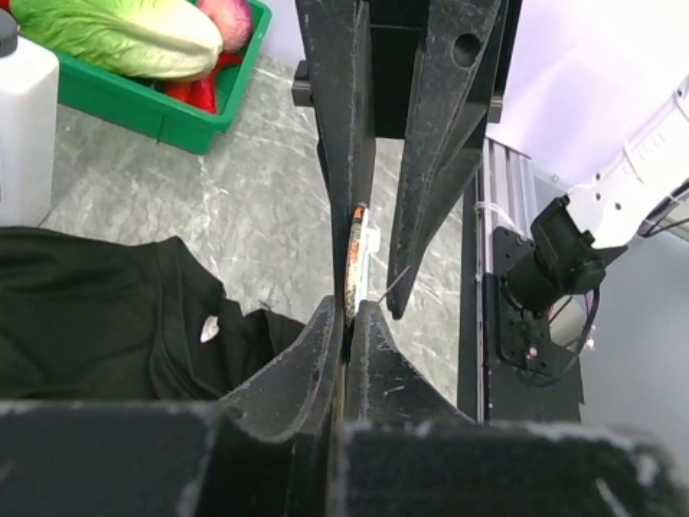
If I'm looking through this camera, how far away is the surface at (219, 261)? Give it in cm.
52.5 cm
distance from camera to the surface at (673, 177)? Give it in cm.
46.4 cm
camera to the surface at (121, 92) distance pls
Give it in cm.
52.5 cm
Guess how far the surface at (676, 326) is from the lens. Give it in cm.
76.8 cm
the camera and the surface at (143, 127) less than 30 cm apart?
no
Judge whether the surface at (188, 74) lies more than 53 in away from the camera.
no
